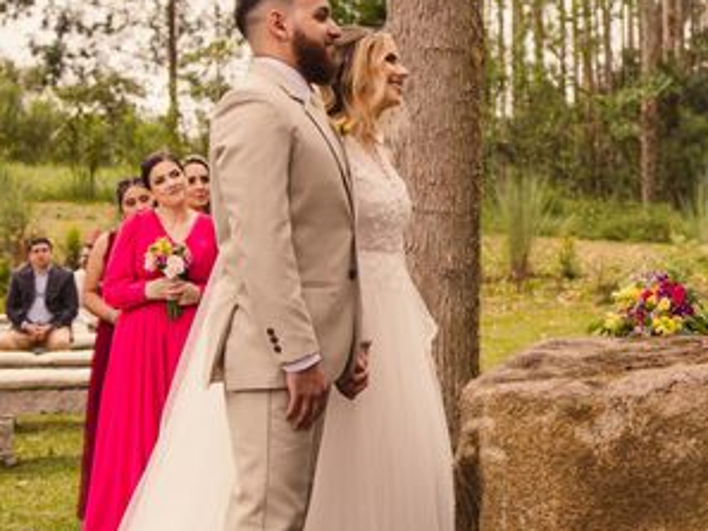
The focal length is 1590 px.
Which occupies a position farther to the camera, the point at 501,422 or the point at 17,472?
the point at 17,472

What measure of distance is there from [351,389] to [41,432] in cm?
911

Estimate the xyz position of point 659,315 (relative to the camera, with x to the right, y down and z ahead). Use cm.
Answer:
(125, 21, 644)

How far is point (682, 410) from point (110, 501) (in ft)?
14.5

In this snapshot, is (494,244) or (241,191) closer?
(241,191)

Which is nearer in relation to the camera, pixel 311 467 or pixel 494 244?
pixel 311 467

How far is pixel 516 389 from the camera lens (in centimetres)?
417

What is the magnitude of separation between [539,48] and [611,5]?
3428 mm

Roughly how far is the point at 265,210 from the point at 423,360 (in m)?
0.98

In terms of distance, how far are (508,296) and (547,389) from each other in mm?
15829

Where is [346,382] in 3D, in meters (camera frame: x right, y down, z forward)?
(-0.02, 0.36, 4.95)

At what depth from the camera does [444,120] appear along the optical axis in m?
6.36

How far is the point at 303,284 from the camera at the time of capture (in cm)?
481

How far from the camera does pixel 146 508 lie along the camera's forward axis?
5.53 m

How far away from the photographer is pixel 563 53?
117 ft

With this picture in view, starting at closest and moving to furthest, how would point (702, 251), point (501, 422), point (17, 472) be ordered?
1. point (501, 422)
2. point (17, 472)
3. point (702, 251)

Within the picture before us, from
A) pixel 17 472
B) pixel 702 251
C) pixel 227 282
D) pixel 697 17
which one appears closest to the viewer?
pixel 227 282

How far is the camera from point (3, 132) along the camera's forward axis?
30065mm

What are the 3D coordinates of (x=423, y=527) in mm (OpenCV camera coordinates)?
(228, 860, 5240)

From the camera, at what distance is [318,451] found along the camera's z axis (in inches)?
194

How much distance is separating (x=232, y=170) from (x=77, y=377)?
291 inches

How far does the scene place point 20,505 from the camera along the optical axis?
32.4 ft

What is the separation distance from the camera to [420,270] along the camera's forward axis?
21.1 ft
